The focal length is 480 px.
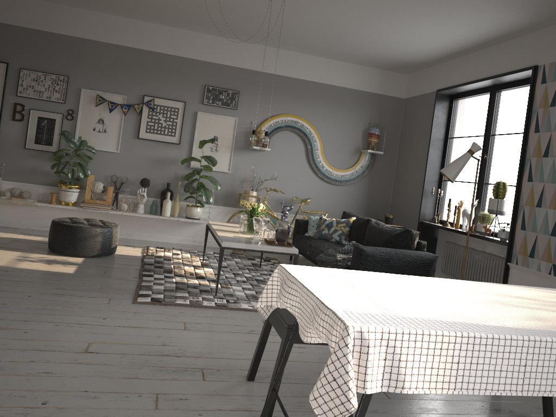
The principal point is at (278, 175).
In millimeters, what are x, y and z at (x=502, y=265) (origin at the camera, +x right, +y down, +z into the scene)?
(2456, 986, 5254)

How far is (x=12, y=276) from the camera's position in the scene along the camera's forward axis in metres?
4.08

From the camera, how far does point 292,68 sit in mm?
7138

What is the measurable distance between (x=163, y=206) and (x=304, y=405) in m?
4.43

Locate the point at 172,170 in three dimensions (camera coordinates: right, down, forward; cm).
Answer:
(-149, -8, 679)

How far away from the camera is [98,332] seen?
10.2 feet

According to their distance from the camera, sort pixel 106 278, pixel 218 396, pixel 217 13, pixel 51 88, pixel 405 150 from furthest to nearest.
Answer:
pixel 405 150, pixel 51 88, pixel 217 13, pixel 106 278, pixel 218 396

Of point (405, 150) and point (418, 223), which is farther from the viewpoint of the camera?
point (405, 150)

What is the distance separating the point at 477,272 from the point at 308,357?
3.26 meters

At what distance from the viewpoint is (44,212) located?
641cm

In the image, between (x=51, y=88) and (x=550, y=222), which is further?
(x=51, y=88)

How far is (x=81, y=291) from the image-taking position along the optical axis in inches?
154

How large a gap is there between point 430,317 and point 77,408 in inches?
64.8

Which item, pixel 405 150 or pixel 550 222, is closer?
pixel 550 222

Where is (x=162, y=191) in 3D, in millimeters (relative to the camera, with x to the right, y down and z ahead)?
(-1598, 224, 6622)

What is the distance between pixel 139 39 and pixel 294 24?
7.36 feet

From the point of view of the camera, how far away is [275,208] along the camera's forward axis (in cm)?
715

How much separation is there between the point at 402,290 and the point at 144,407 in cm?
134

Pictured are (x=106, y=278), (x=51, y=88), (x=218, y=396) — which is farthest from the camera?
(x=51, y=88)

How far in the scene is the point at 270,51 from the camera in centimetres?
705

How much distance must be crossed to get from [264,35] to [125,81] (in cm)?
200

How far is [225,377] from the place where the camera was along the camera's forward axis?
2.70m

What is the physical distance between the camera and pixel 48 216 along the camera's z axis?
6.43 metres
